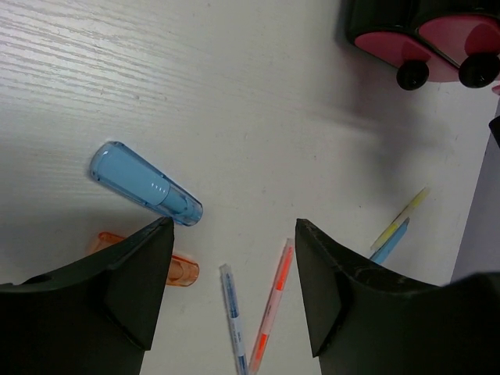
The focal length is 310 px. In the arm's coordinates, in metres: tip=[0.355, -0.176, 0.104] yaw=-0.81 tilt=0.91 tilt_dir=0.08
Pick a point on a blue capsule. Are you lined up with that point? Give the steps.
Blue capsule: at (144, 183)
Spot straight below the gripper: (166, 195)
Gap right in the picture ≈ -0.014 m
Gap up in the picture ≈ 0.010 m
Picture right, in the arm's axes = (cos(yaw), sin(yaw)) = (cos(-0.81), sin(-0.81)) = (0.689, -0.724)
Picture up, in the arm's axes = (-sin(yaw), cos(yaw)) = (0.724, 0.689)
Move = gap right × picture right + gap up × picture up = -0.014 × (0.689, -0.724) + 0.010 × (0.724, 0.689) = (-0.002, 0.017) m
New position = tip + move = (0.355, -0.176) + (-0.002, 0.017) = (0.353, -0.159) m
Distance to move = √((-0.002)² + 0.017²) = 0.017 m
Lined up (within 0.02 m)? 0.017 < 0.02, so yes
